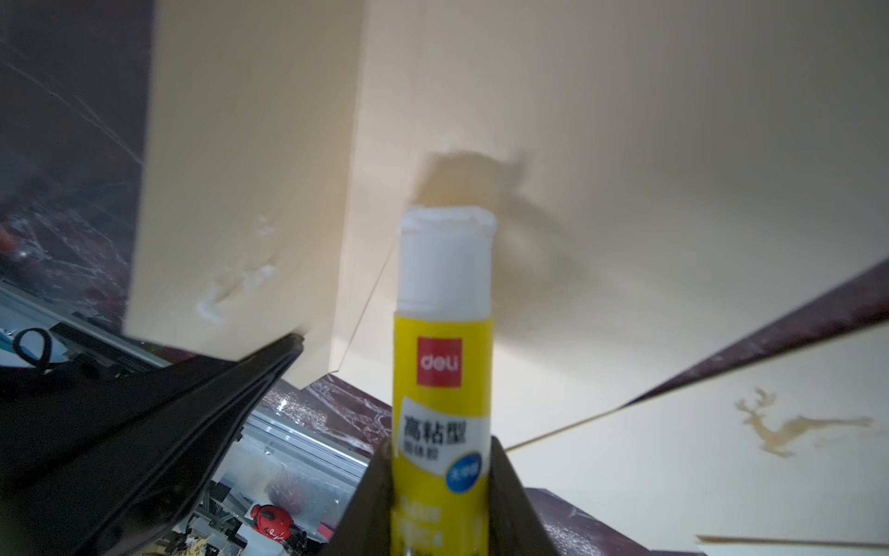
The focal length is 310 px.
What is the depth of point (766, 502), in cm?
11.3
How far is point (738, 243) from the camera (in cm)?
6.6
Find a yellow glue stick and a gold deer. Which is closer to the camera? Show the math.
Yellow glue stick: at (442, 313), depth ≈ 6.9 cm
Gold deer: at (776, 439), depth ≈ 9.4 cm
Comparison: 6.9 < 9.4
Closer to the camera: yellow glue stick
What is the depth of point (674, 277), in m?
0.075
